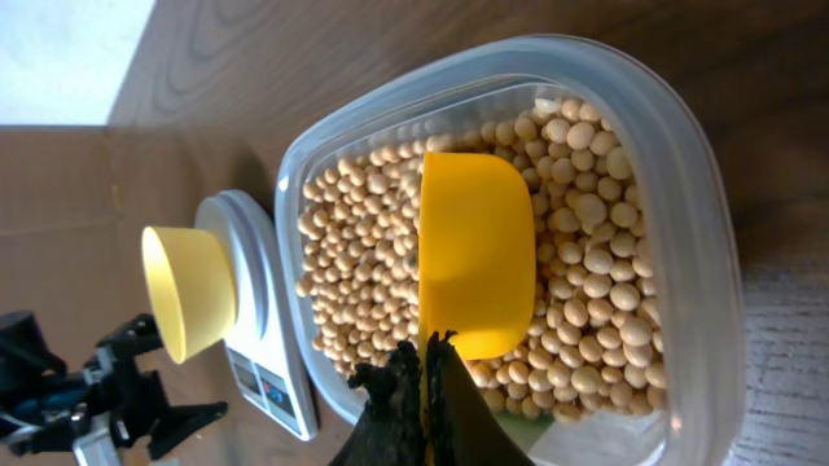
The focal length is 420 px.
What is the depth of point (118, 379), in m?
0.40
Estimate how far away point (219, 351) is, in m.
0.55
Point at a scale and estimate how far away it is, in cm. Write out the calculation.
Pixel: (261, 338)
Edges: (225, 190), (284, 426)
Size in the image = sqrt((284 - 225)^2 + (426 - 190)^2) = 243 px
Physical size: about 22.2 cm
Distance from the camera = focal length * physical size / size in the image = 420 * 22.2 / 243 = 38.4 cm
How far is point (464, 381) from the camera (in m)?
0.08
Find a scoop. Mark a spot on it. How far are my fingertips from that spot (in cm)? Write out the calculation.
Where the fingertips would meet: at (409, 385), depth: about 9.5 cm
Scoop: at (476, 256), depth: about 10.9 cm
Ahead = object depth - fingertip depth = 10.9 - 9.5 = 1.4 cm
Right of the fingertips: about 1.7 cm
Down from the fingertips: about -2.8 cm
Distance = sqrt(ahead^2 + right^2 + down^2) = sqrt(1.4^2 + 1.7^2 + (-2.8)^2) = 3.6 cm
